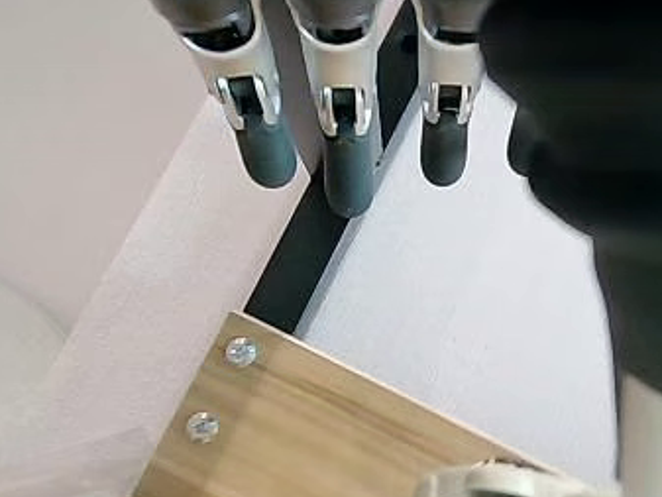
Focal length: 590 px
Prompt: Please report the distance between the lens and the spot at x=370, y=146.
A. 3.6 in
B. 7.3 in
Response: B

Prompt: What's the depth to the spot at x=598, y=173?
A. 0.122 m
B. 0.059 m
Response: B

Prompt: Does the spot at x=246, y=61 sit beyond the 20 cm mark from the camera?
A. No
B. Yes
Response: A

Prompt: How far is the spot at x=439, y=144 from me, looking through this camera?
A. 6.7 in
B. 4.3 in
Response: A

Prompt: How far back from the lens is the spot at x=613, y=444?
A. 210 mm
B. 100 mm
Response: A

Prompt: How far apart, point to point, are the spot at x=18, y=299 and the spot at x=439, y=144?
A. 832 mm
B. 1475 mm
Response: A

